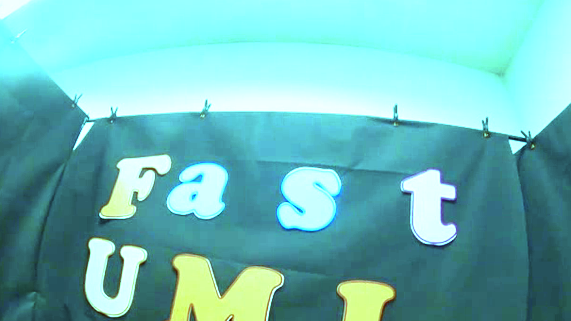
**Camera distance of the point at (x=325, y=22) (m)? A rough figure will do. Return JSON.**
{"result_m": 2.4}

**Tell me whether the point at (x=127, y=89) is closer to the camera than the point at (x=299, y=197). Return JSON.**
{"result": false}

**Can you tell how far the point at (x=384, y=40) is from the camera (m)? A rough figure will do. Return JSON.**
{"result_m": 2.5}

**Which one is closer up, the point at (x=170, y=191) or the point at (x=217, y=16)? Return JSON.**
{"result": "point at (x=170, y=191)"}

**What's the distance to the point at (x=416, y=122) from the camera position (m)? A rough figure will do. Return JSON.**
{"result_m": 1.2}

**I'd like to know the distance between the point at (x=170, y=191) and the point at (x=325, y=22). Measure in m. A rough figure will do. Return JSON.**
{"result_m": 2.2}

